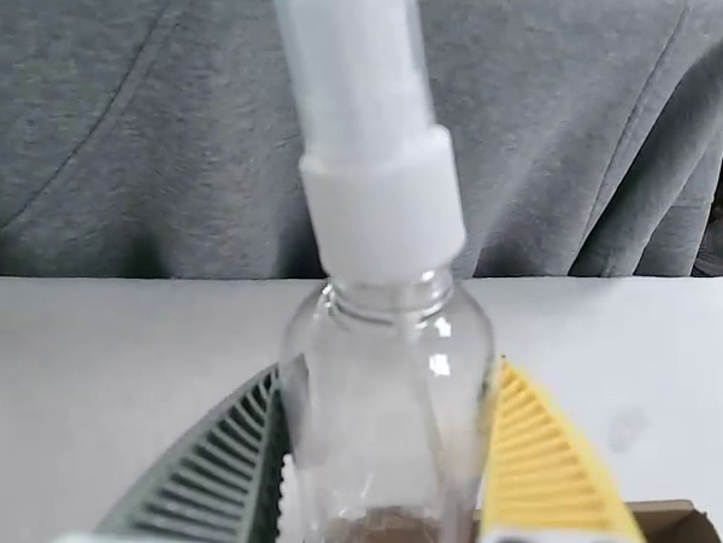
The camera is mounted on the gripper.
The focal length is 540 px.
nearest pick (the bottle located at x=384, y=447, the surface at x=666, y=430): the bottle located at x=384, y=447
the surface at x=444, y=13 depth estimate: 0.220 metres
nearer the camera, the surface at x=676, y=442 or the surface at x=665, y=250: the surface at x=676, y=442
deeper of the surface at x=428, y=81 and the surface at x=145, y=225: the surface at x=145, y=225
depth reading for the surface at x=25, y=529: 0.208 metres
